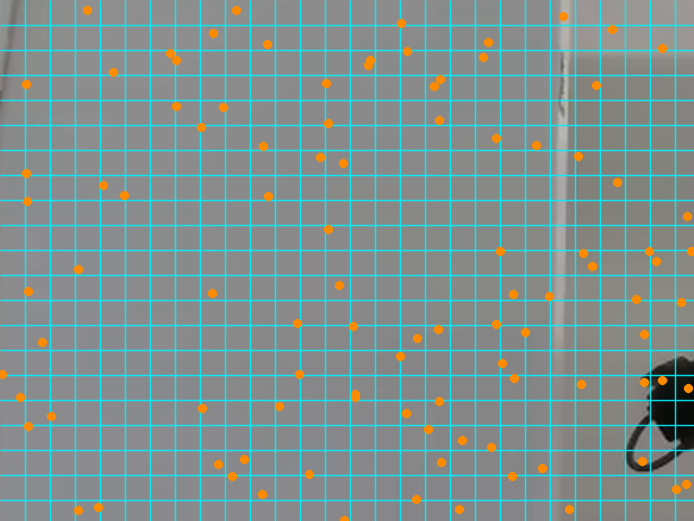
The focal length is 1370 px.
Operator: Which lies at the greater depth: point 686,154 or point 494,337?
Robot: In terms of distance to the camera, between point 686,154 and point 494,337 the larger belongs to point 686,154.
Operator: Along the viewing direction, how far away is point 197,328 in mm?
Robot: Point 197,328 sits 890 millimeters from the camera.
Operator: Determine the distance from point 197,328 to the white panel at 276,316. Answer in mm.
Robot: Point 197,328 and the white panel at 276,316 sit about 52 millimeters from each other.
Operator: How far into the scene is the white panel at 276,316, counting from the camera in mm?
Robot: The range from the camera to the white panel at 276,316 is 884 millimeters.
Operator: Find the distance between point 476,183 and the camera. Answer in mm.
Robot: In camera coordinates, point 476,183 has a depth of 896 millimeters.
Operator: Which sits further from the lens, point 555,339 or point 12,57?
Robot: Of the pair point 12,57 and point 555,339, the one farther out is point 12,57.
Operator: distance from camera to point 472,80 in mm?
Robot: The range from the camera to point 472,80 is 925 millimeters.
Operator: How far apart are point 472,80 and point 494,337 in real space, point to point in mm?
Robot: The vector from point 472,80 to point 494,337 has a length of 183 millimeters.
